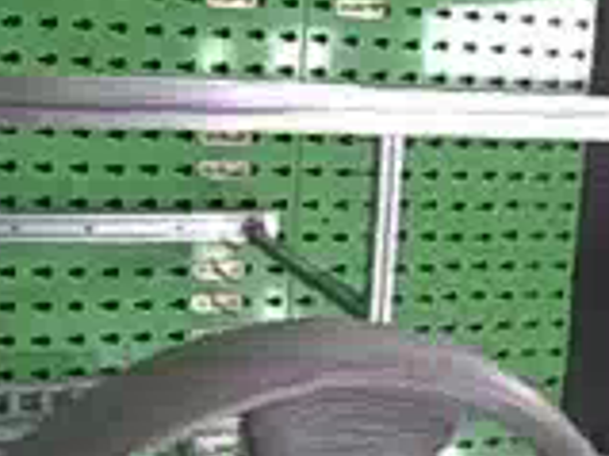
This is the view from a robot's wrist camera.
[INFO] pixel (576, 78) depth (metres): 1.39
[INFO] estimated depth of pixel (549, 63) (metres): 1.37
[INFO] point-to-point distance pixel (576, 78)–pixel (63, 235) (metres): 0.86
[INFO] nearest pick (pixel (21, 136), pixel (404, 166)): pixel (21, 136)
[INFO] pixel (411, 273) z-depth (metres): 1.35
[INFO] Euclidean distance pixel (411, 273) to pixel (21, 136) (metres): 0.64
[INFO] pixel (63, 235) depth (from camera) (metres): 1.12
[INFO] lens-to-pixel (377, 51) distance (metres): 1.27
